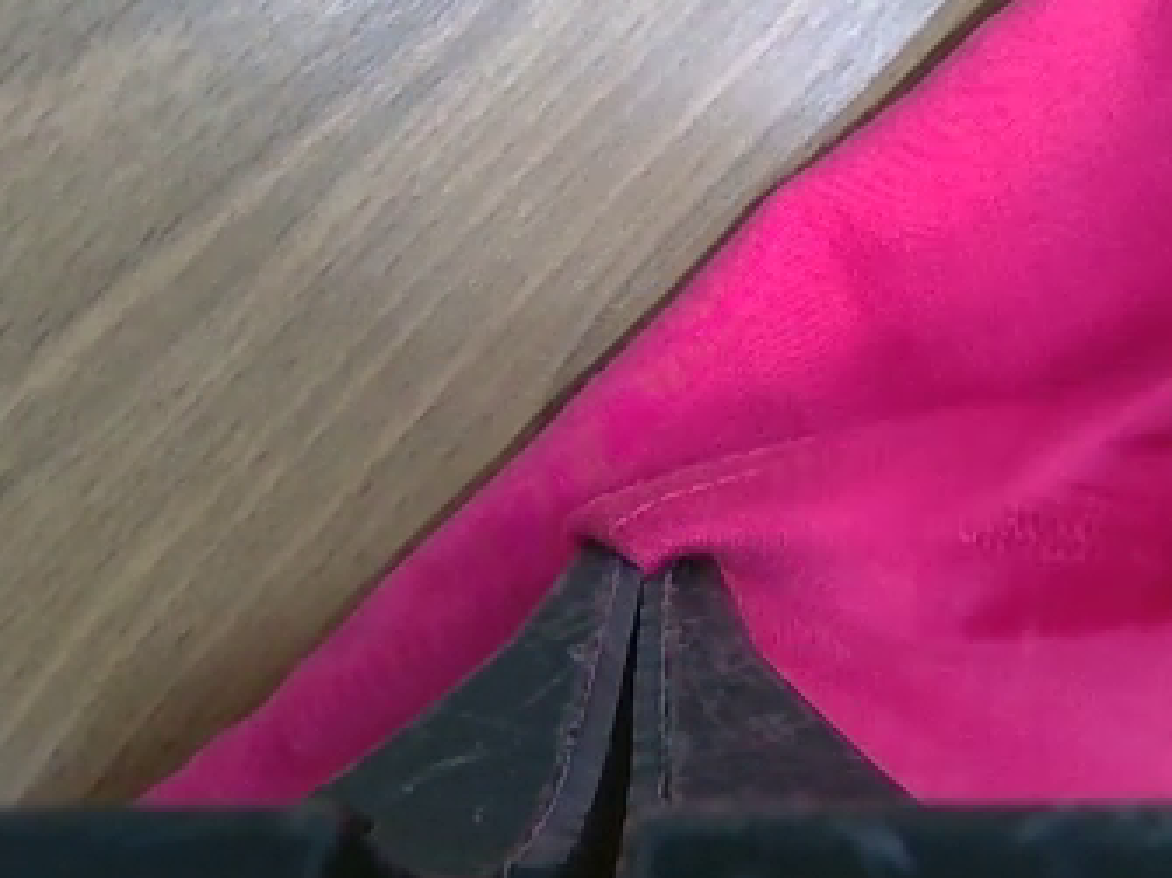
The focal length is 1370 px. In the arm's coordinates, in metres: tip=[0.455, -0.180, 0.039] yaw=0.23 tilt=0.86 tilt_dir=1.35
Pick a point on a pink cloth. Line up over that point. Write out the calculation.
Pink cloth: at (1047, 435)
Where the gripper would land: (593, 530)
Gap right in the image ≈ 0.068 m
Gap up in the image ≈ 0.006 m
Image right, in the arm's axes = (cos(yaw), sin(yaw)) = (cos(0.23), sin(0.23)) = (0.974, 0.228)
Image up, in the arm's axes = (-sin(yaw), cos(yaw)) = (-0.228, 0.974)
Move = gap right × image right + gap up × image up = 0.068 × (0.974, 0.228) + 0.006 × (-0.228, 0.974) = (0.065, 0.021) m
Goal = tip + move = (0.455, -0.180) + (0.065, 0.021) = (0.520, -0.159) m
Distance to move = √(0.065² + 0.021²) = 0.068 m
Lined up before the move (within 0.02 m)? 0.068 ≥ 0.02, so no
